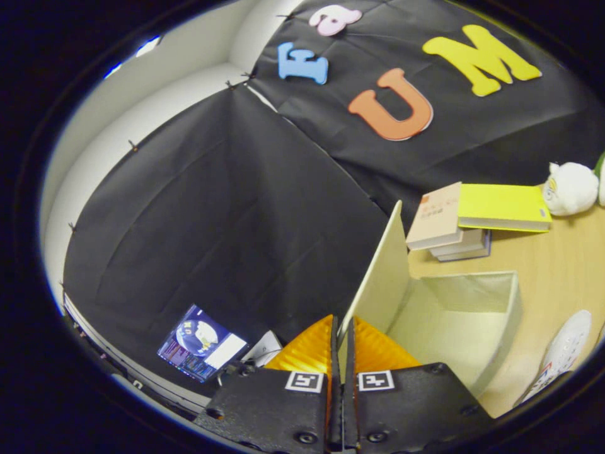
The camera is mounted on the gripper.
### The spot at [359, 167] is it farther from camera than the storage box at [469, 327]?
yep

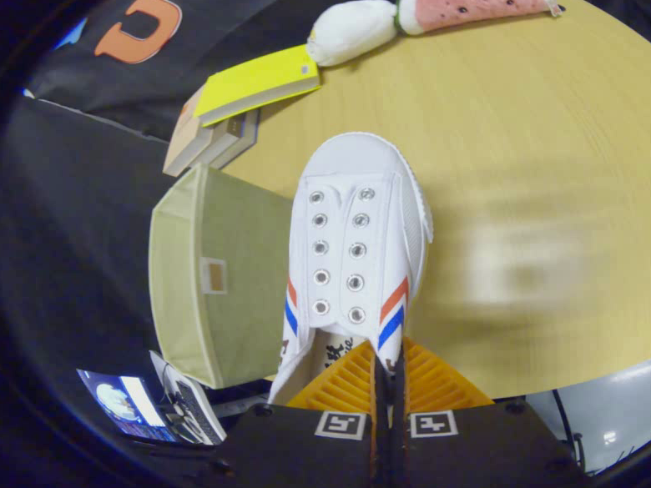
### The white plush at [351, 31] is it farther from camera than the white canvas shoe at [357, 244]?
yep

